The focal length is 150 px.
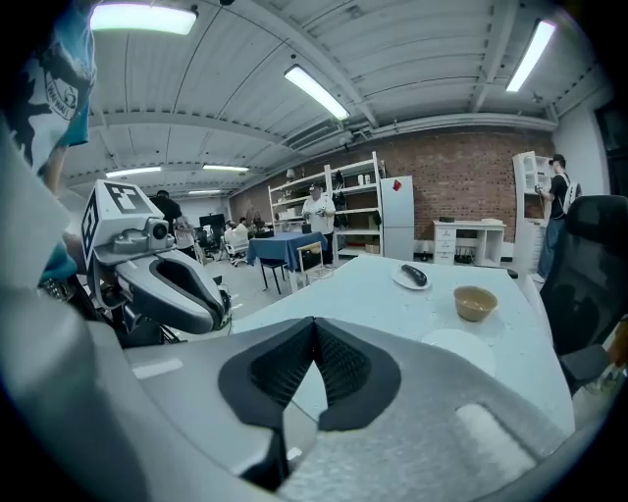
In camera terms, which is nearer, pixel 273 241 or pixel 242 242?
pixel 273 241

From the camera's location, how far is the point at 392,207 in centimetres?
227.6

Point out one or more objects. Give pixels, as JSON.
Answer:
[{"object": "brick wall", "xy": [461, 176]}]

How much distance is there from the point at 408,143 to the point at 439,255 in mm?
2175

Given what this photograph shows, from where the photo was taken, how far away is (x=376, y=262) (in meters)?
0.691

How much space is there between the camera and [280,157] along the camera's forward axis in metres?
3.915

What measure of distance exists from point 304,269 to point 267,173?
4489mm

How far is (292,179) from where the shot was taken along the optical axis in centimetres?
366.9

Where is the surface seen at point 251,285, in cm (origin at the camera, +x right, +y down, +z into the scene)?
(-103.9, 69.0, 232.6)

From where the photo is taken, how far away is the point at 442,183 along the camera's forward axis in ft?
6.895

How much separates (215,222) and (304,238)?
564.8cm

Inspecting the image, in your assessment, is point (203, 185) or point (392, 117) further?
point (203, 185)

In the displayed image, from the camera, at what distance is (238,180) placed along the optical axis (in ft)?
17.605

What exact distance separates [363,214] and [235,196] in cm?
616.9

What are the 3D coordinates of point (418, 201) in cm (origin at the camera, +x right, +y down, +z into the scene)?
(201.4, -83.1, 245.2)

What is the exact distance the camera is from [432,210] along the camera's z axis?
91.50 inches

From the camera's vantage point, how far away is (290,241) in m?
1.516
